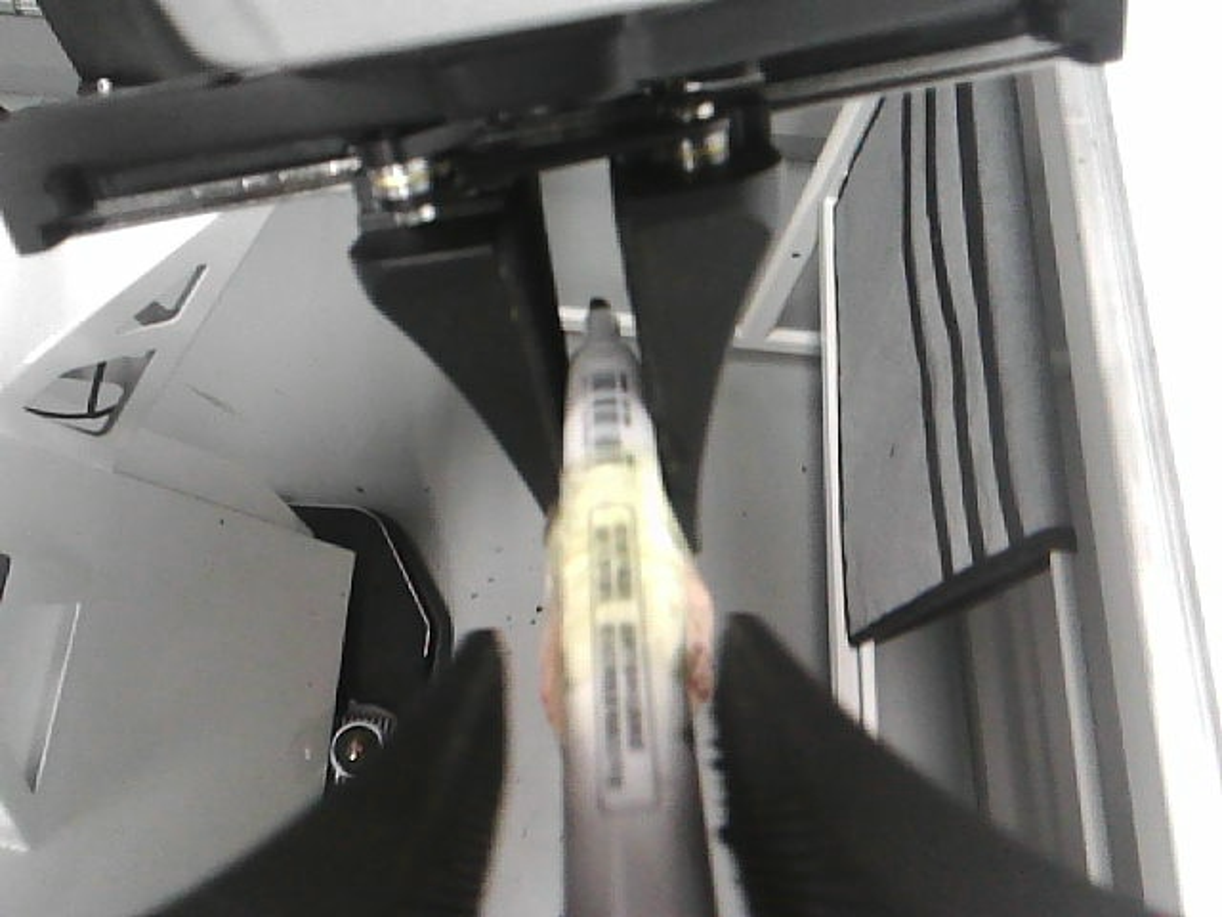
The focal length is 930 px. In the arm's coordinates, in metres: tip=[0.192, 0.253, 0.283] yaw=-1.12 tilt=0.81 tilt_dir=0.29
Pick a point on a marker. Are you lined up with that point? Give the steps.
Marker: pixel (615, 575)
Spot straight below the gripper: (624, 692)
Offset right in the picture ≈ -0.002 m
Offset up in the picture ≈ 0.011 m
Picture right, in the arm's axes = (cos(yaw), sin(yaw)) = (cos(-1.12), sin(-1.12)) = (0.436, -0.900)
Picture up, in the arm's axes = (-sin(yaw), cos(yaw)) = (0.900, 0.436)
Move = offset right · picture right + offset up · picture up = -0.002 · (0.436, -0.900) + 0.011 · (0.900, 0.436) = (0.009, 0.007) m
New position = tip + move = (0.192, 0.253) + (0.009, 0.007) = (0.201, 0.260) m
Length of the move = √(0.009² + 0.007²) = 0.011 m
Lined up (within 0.02 m)? 0.011 < 0.02, so yes
